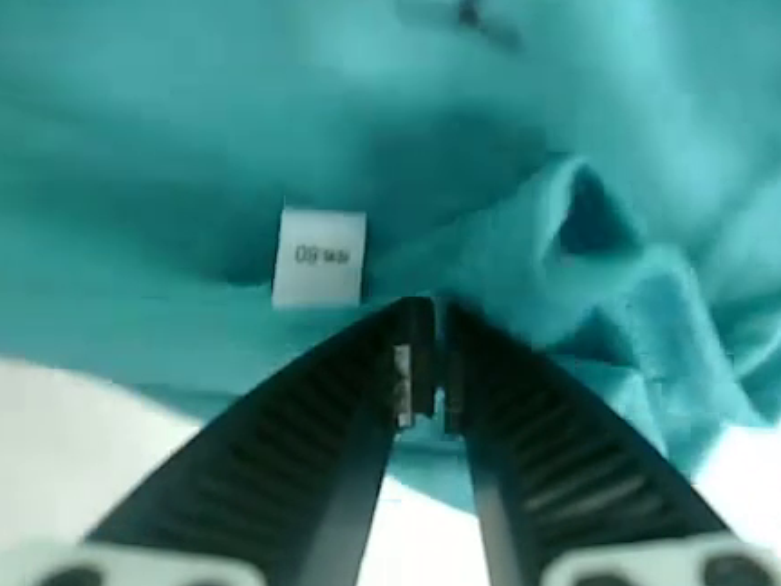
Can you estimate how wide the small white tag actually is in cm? That'd be about 1.5 centimetres.
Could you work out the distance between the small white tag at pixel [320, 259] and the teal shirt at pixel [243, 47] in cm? About 3.7 centimetres apart.
